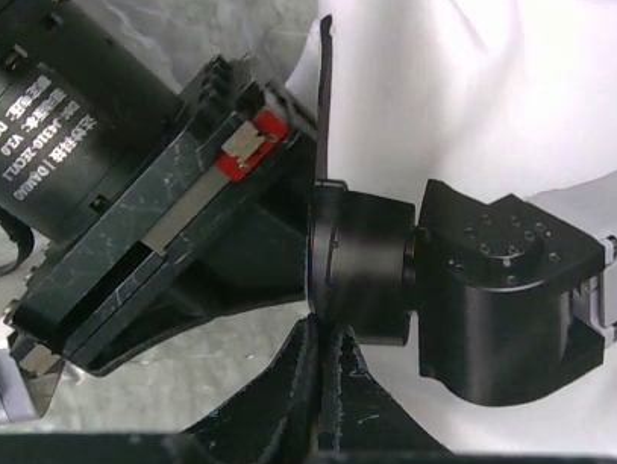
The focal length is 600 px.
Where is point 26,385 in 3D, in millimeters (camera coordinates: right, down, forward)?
(-95, 52, 204)

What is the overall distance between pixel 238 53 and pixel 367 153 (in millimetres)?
111

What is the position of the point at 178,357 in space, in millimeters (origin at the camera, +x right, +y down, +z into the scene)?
(-57, 55, 261)

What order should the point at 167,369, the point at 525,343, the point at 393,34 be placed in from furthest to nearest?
the point at 167,369, the point at 393,34, the point at 525,343

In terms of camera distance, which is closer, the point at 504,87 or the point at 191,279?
the point at 191,279

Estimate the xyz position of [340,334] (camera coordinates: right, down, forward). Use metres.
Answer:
(0.007, 0.023, 0.134)

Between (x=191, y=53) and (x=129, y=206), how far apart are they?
4.98 inches

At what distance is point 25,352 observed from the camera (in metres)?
0.157

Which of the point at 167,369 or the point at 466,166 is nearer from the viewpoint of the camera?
the point at 466,166

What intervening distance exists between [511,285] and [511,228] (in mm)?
20

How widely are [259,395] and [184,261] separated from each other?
0.074 metres

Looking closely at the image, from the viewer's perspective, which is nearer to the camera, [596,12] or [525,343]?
[525,343]

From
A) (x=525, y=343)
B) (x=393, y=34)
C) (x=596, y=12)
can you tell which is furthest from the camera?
(x=596, y=12)

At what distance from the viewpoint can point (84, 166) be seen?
154 mm

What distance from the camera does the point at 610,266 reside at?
155 mm

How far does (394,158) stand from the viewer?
0.172 m

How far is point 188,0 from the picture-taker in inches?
10.13

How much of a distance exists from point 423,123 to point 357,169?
0.046 m

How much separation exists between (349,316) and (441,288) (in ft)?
0.082

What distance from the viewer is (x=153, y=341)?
7.10 inches

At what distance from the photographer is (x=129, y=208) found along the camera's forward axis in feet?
0.495

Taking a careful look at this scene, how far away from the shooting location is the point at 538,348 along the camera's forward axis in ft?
0.482

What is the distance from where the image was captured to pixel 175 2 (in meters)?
0.260
